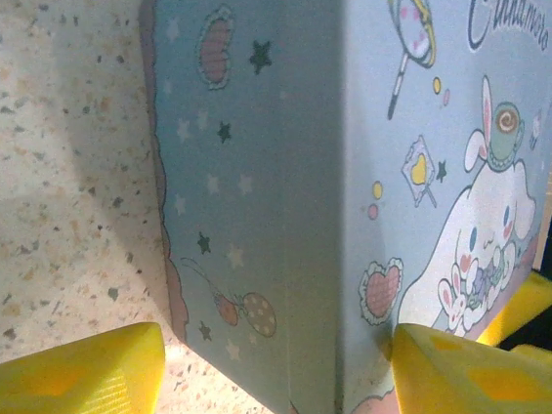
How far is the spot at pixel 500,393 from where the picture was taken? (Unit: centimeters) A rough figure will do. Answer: Around 7 cm.
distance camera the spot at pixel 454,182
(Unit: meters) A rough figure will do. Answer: It's roughly 0.10 m from the lens.
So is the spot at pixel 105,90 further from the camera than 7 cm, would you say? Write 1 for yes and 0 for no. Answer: 1
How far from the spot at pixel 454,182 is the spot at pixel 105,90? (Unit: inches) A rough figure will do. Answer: 4 in or so.
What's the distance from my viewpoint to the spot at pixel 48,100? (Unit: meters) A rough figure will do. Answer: About 0.10 m.
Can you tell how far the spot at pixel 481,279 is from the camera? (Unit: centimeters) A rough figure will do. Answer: Close to 13 cm.
